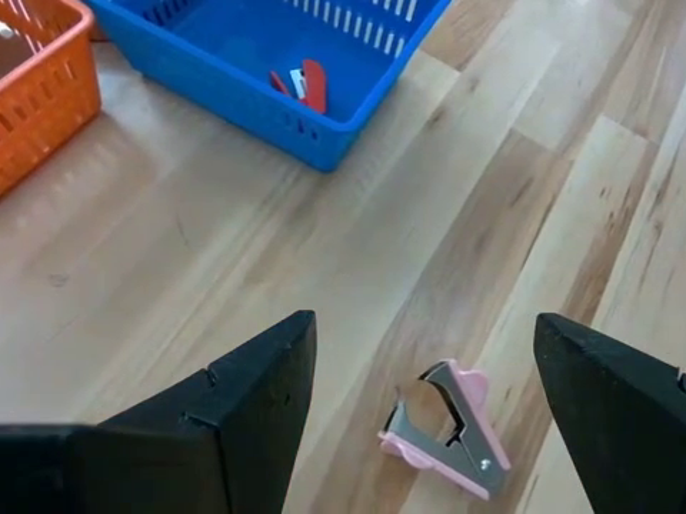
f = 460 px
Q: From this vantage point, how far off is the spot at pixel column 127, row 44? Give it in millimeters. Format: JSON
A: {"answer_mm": 240}
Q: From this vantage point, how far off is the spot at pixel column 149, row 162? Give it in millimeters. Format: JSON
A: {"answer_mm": 249}
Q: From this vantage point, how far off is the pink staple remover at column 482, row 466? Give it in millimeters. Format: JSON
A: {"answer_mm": 190}
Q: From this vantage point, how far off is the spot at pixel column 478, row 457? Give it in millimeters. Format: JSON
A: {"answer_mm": 191}
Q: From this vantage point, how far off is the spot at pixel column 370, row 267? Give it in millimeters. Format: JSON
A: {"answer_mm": 235}
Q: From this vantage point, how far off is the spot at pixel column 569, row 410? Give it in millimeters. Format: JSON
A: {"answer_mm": 87}
